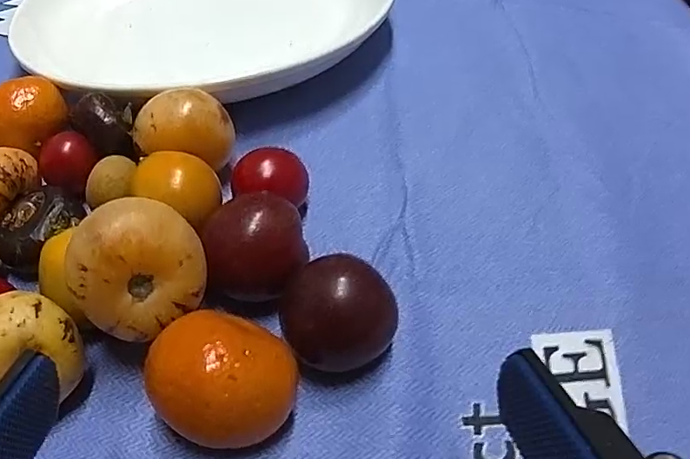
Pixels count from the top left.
Query: After mirroring the image left-to-right, is the orange located at column 219, row 377 on the left or right side?
[A] right
[B] left
Result: A
Query: Between saying the white oval plate located at column 238, row 9 is on the photo's right and saying it is on the photo's left, which is accurate, the second or the first?
[A] the second
[B] the first
Result: A
Query: Suppose the orange located at column 219, row 377 gets flicked horizontally so it leaves the picture as soon as possible. Does it go right or left?
[A] right
[B] left
Result: B
Query: Which side edge of the frame is the white oval plate located at column 238, row 9 farthest from: left or right?
[A] right
[B] left
Result: A
